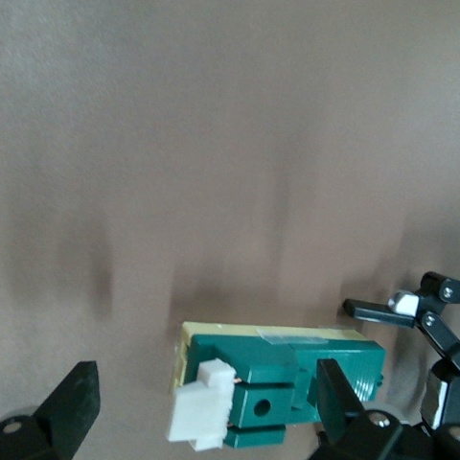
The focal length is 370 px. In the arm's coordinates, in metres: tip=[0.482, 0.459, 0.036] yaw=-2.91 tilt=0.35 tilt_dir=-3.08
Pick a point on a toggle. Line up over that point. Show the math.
Toggle: pixel (200, 403)
Going straight down, the gripper lands at: (207, 366)
Error right in the picture ≈ -0.006 m
Error up in the picture ≈ -0.012 m
Picture right, in the arm's axes = (cos(yaw), sin(yaw)) = (cos(-2.91), sin(-2.91)) = (-0.973, -0.230)
Picture up, in the arm's axes = (-sin(yaw), cos(yaw)) = (0.230, -0.973)
Move = error right · picture right + error up · picture up = -0.006 · (-0.973, -0.230) + (-0.012) · (0.230, -0.973) = (0.003, 0.013) m
New position = tip + move = (0.482, 0.459) + (0.003, 0.013) = (0.485, 0.472) m
Length of the move = √(0.003² + 0.013²) = 0.013 m
Lined up before the move (within 0.02 m)? 0.013 < 0.02, so yes
